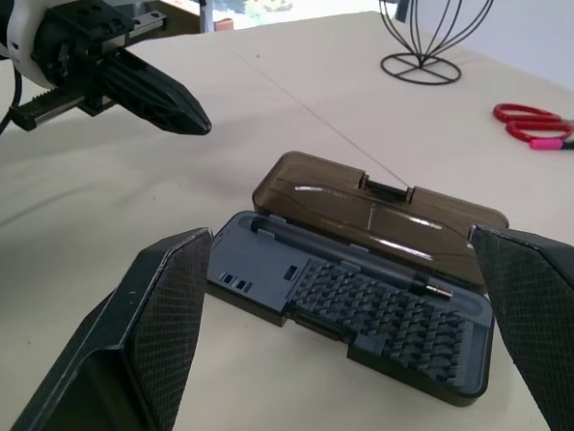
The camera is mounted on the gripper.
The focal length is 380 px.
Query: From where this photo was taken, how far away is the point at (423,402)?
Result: 22.0 centimeters
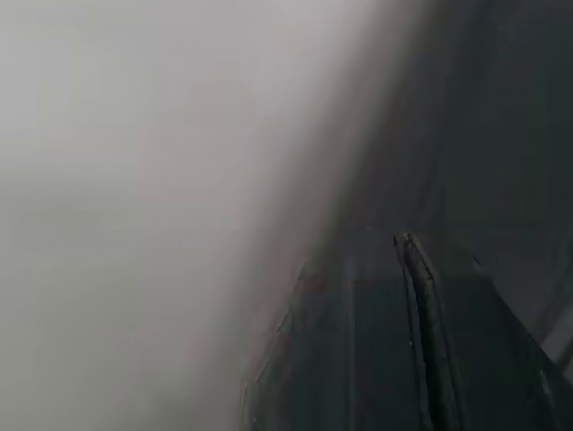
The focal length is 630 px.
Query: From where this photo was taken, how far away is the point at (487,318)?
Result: 6.9 centimeters
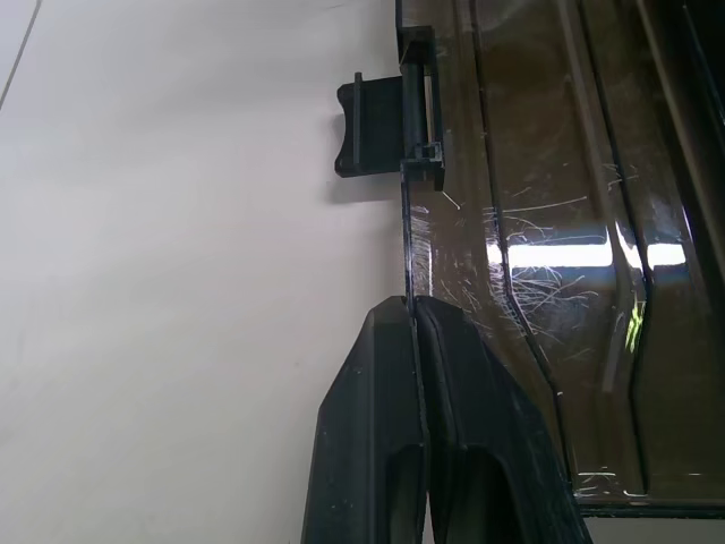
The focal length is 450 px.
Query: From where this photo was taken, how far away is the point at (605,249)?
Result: 11.1 centimeters
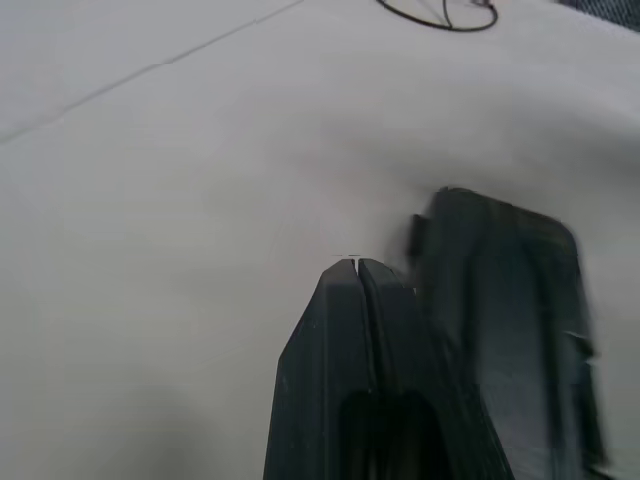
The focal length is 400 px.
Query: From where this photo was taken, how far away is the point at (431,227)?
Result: 19.7 centimeters
